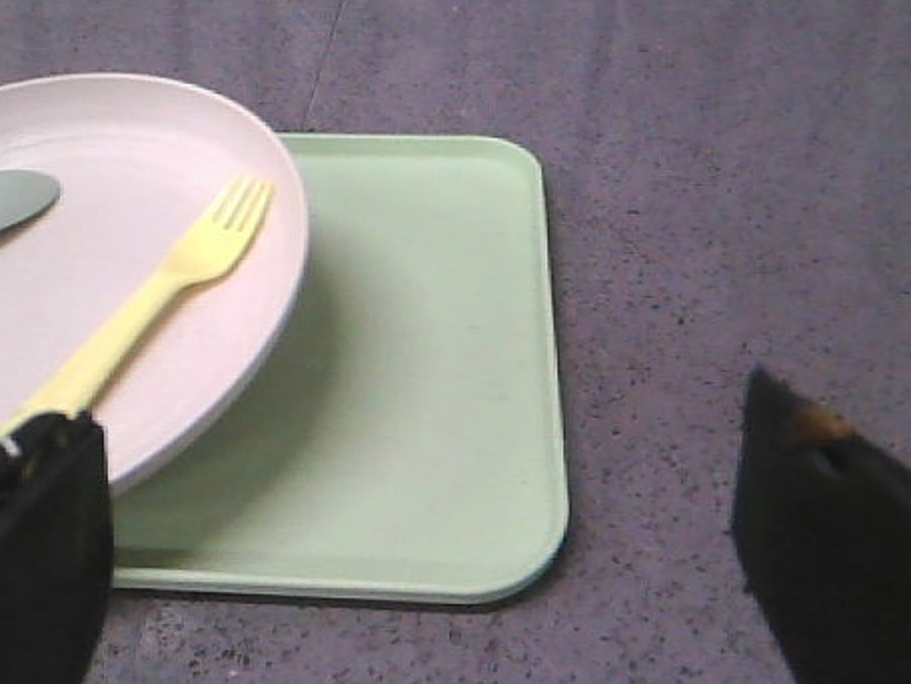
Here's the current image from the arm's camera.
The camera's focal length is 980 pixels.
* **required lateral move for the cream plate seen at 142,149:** left
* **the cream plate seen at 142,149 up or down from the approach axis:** down
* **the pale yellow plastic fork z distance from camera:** 41.9 cm
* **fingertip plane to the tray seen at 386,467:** 20.1 cm
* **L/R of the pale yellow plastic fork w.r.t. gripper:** left
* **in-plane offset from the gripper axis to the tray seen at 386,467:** 0.8 cm left, 14.1 cm down
